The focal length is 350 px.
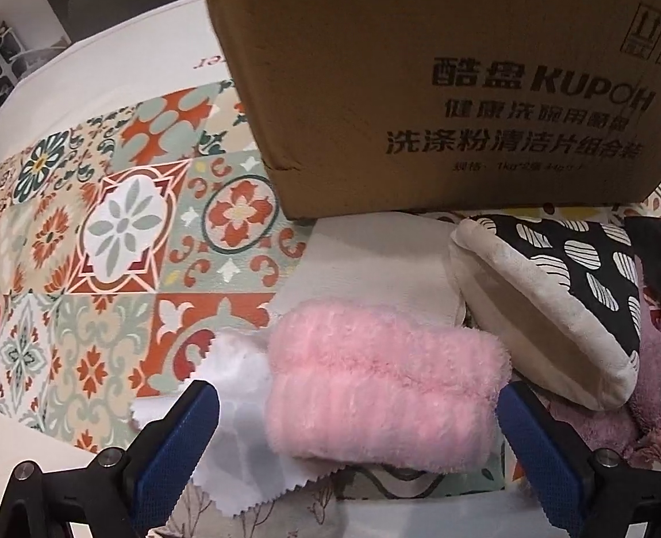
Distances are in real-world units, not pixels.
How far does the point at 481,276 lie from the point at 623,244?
73 millimetres

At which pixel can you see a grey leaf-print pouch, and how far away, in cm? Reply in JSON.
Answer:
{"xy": [259, 527], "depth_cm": 12.4}

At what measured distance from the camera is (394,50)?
0.094 m

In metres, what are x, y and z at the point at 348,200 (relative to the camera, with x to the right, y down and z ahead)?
(0.009, -0.033, 0.171)

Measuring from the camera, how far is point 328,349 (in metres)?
0.107

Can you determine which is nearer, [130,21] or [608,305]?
[608,305]

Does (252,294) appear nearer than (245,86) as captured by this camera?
No

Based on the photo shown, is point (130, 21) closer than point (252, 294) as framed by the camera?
No

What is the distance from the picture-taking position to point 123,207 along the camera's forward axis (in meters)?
0.222

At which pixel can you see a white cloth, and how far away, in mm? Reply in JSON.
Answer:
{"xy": [242, 446], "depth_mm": 127}

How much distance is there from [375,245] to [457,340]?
75 mm

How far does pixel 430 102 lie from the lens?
0.373 ft

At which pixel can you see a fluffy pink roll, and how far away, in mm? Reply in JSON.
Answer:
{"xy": [385, 388], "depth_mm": 102}

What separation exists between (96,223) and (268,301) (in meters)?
0.158

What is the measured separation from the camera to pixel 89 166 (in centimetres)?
25.3

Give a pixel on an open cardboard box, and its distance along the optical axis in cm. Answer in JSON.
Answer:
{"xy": [465, 66], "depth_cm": 9.8}

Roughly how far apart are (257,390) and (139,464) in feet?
0.258

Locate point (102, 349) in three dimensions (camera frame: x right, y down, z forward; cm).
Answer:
(-14.0, 4.7, 18.0)

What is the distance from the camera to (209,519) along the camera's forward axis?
0.417 ft

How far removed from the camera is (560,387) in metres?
0.119

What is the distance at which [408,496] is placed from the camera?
0.430ft
